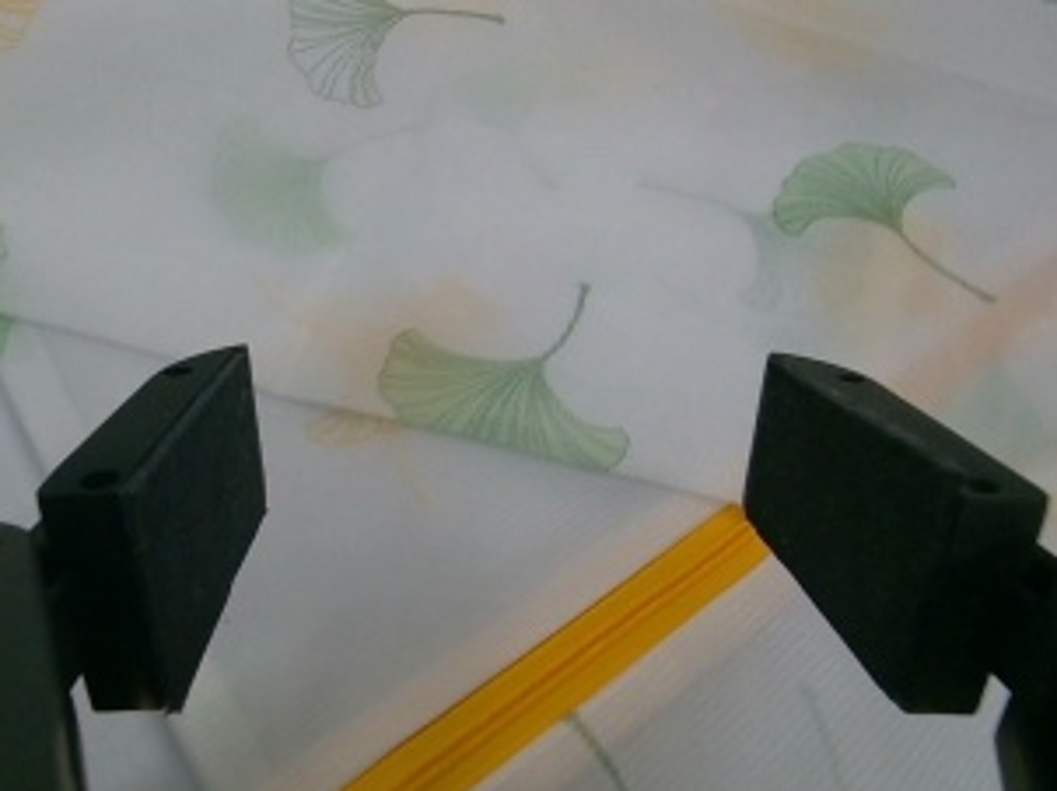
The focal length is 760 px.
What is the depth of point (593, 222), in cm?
20.1
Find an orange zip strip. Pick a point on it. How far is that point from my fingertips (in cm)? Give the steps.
Where the fingertips would meet: at (488, 387), depth ~ 10.8 cm
Orange zip strip: at (554, 673), depth ~ 13.8 cm
Forward = object depth - fingertip depth = 13.8 - 10.8 = 3.0 cm
Right of the fingertips ~ 1.3 cm
Down from the fingertips ~ 5.1 cm
Straight-line distance = sqrt(forward**2 + right**2 + down**2) = sqrt(3.0**2 + 1.3**2 + 5.1**2) = 6.1 cm
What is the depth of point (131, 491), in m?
0.072
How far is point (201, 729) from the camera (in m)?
0.129
